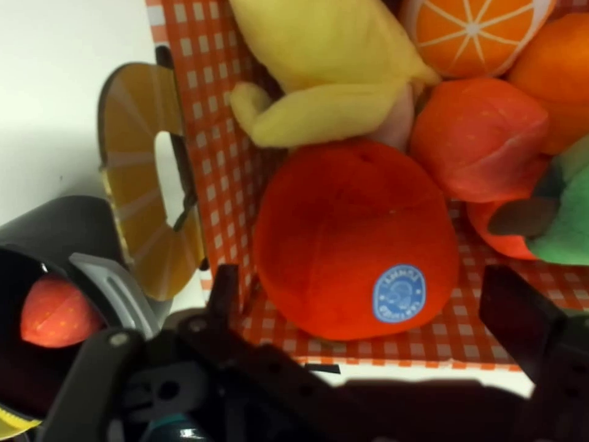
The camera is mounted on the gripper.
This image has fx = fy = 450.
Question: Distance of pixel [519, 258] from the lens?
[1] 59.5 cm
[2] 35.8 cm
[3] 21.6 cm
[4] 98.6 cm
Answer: [3] 21.6 cm

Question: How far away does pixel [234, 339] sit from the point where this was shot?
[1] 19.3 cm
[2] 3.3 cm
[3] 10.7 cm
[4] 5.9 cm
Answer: [3] 10.7 cm

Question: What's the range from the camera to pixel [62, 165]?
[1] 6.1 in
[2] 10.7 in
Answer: [2] 10.7 in

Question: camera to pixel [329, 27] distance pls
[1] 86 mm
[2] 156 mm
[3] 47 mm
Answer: [2] 156 mm

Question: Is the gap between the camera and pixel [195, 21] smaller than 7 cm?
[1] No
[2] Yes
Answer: [1] No

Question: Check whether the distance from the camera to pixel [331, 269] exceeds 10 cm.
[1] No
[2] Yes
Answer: [2] Yes

